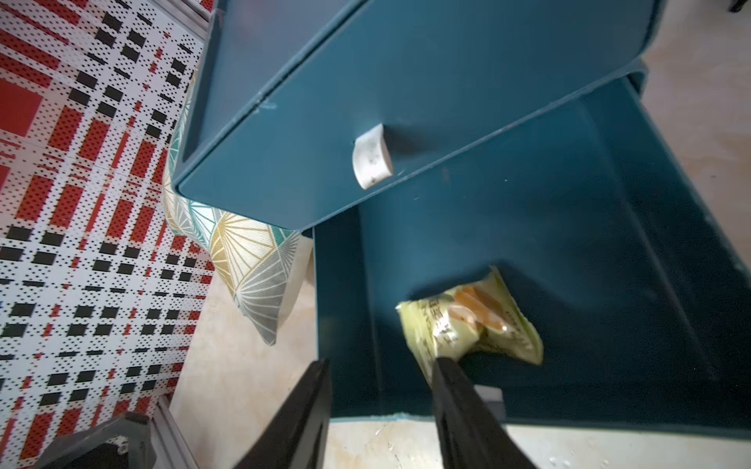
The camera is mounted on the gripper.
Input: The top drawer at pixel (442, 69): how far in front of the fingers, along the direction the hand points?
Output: 3.7 centimetres
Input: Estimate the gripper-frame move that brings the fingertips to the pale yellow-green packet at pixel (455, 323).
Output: 4.4 centimetres right, 2.4 centimetres down and 5.0 centimetres forward
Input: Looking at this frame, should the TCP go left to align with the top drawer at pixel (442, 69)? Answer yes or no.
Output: no
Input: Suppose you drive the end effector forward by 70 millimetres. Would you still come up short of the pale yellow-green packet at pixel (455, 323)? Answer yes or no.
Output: no
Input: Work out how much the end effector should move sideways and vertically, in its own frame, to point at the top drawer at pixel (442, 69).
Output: 2.0 centimetres right and 9.4 centimetres up
